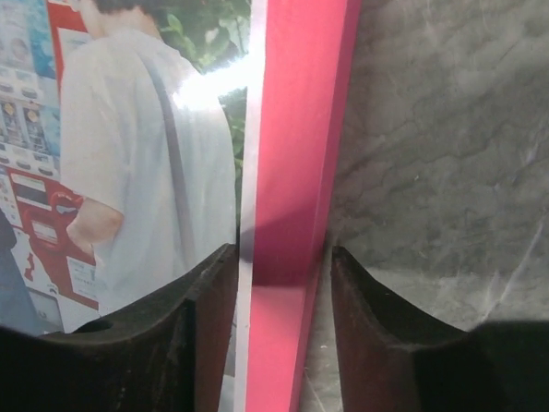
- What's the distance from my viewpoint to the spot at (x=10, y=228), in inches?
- About 8.2 in
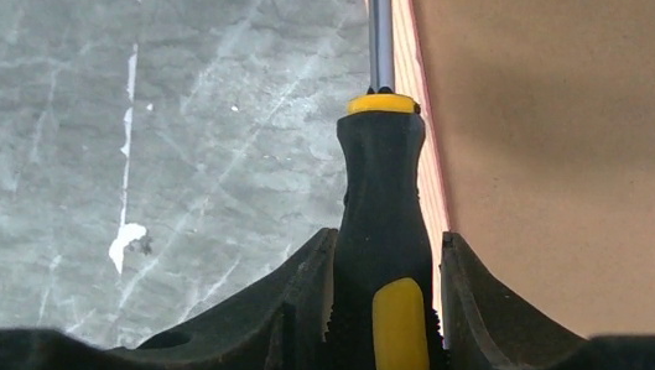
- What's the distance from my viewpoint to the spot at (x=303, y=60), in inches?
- About 8.2 in
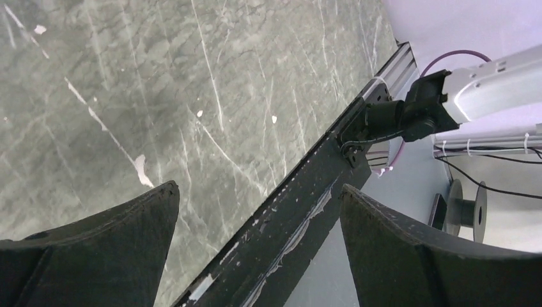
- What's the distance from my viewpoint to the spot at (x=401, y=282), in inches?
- About 3.1 in
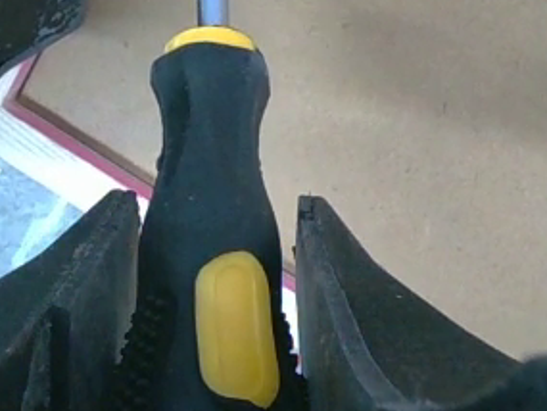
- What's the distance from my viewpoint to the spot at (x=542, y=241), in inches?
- About 9.1 in
